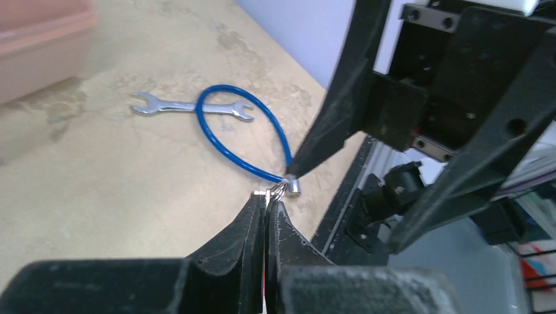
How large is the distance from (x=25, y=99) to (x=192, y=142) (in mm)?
216

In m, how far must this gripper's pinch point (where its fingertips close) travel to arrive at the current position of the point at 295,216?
0.362

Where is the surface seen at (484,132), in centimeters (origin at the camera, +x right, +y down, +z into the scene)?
(9.6, -1.3, 13.2)

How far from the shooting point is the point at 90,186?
350 mm

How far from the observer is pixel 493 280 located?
729 millimetres

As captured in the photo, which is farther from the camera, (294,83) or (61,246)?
(294,83)

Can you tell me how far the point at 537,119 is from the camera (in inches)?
4.79

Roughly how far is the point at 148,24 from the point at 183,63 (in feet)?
0.336

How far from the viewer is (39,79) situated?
0.348 meters

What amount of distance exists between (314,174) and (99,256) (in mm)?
387

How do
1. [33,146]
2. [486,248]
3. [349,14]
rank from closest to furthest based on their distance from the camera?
1. [33,146]
2. [349,14]
3. [486,248]

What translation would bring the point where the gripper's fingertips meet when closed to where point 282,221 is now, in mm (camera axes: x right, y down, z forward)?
(8, -1, -41)

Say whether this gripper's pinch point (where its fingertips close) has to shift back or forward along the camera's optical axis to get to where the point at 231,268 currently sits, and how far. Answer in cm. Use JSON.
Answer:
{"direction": "back", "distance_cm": 8.9}

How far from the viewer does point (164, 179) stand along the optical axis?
40.6cm

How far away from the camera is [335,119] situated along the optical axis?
17.9 centimetres

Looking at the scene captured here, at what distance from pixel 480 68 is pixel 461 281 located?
0.685 m

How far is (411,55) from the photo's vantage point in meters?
0.181

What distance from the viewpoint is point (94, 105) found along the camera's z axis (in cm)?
40.5

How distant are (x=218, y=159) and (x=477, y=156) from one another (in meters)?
0.394

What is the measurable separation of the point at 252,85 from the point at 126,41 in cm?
24.8

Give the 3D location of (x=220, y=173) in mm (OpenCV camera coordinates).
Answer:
(-101, 22, 462)

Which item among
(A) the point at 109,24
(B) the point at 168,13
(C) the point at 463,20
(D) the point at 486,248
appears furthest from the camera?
(D) the point at 486,248

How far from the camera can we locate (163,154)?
42.4cm

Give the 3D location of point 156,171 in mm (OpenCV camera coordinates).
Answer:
(-182, 17, 406)

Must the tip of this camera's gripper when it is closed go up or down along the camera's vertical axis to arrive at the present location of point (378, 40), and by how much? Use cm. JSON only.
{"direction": "up", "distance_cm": 9.7}

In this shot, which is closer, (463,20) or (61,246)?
(463,20)

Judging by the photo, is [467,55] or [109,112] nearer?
[467,55]
